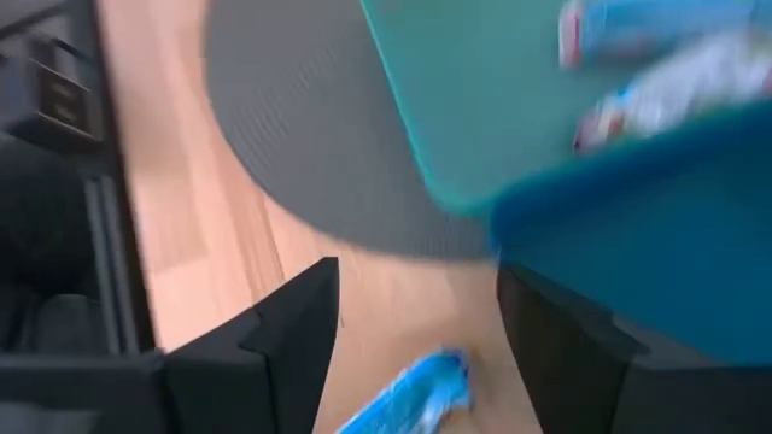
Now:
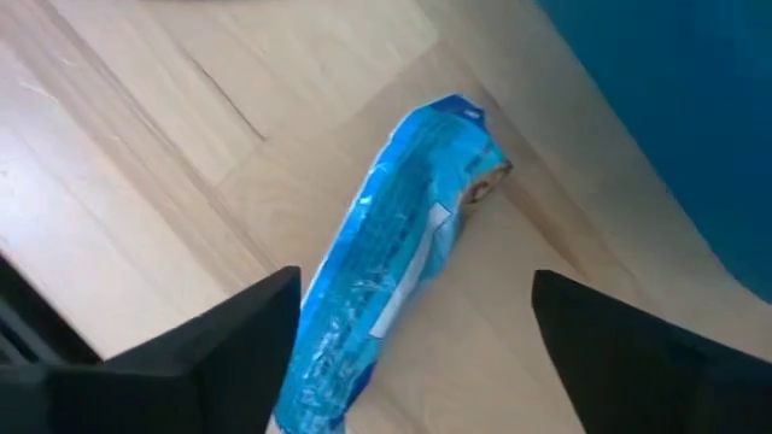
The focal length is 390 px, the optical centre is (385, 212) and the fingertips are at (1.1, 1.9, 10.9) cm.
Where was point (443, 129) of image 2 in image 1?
[443, 372]
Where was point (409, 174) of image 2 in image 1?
[418, 391]
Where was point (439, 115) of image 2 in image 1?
[444, 363]
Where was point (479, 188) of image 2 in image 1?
[451, 415]
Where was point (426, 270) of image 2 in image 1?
out of view
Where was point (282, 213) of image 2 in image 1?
[339, 379]
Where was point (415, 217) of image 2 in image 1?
[413, 415]
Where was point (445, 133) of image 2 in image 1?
[444, 374]
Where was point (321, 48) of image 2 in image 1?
[394, 290]
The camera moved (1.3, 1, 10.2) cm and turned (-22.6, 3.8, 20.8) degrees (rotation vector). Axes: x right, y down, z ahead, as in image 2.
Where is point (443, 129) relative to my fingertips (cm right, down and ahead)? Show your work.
Match in image 1: (443, 372)
Lens distortion: small
With the camera's turn undone = (443, 372) rotated by (22.6, -3.8, -20.8) degrees = (436, 189)
Disparity in y = 189 - 129 = 60 px
Pixels from centre = 189 - 212 = -23 px
Depth = (focal length · move down - pixels from centre · move ahead) / disparity = (390 · 1 - (-23) · 10.2) / 60 = (390 - (-234.6)) / 60 = 624.6 / 60 = 10.4 cm
Right of the camera = (x - centre x) · depth / focal length = (443 - 385) · 10.4 / 390 = 1.5 cm
Down from the camera = (y - centre y) · depth / focal length = (129 - 212) · 10.4 / 390 = -2.2 cm
Offset = (right, down, depth) - fingertips = (1.5, -2.2, 10.4) - (1.1, 1.9, 10.9) = (0.4, -4.1, -0.5) cm
If I closed now, would that point be between the fingertips? no
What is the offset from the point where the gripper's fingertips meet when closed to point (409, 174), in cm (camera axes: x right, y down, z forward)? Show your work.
Match in image 1: (418, 391)
Lens distortion: small
With the camera's turn undone = (418, 391) rotated by (22.6, -3.8, -20.8) degrees = (420, 212)
Disparity in y = 212 - 174 = 38 px
Pixels from centre = 212 - 212 = 0 px
Depth = (focal length · move down - pixels from centre · move ahead) / disparity = (390 · 1 - 0 · 10.2) / 38 = (390 - 0) / 38 = 390 / 38 = 10.3 cm
Right of the camera = (x - centre x) · depth / focal length = (409 - 385) · 10.3 / 390 = 0.6 cm
Down from the camera = (y - centre y) · depth / focal length = (174 - 212) · 10.3 / 390 = -1.0 cm
Offset = (right, down, depth) - fingertips = (0.6, -1.0, 10.3) - (1.1, 1.9, 10.9) = (-0.5, -2.9, -0.6) cm
If I closed now, would that point be between the fingertips? no
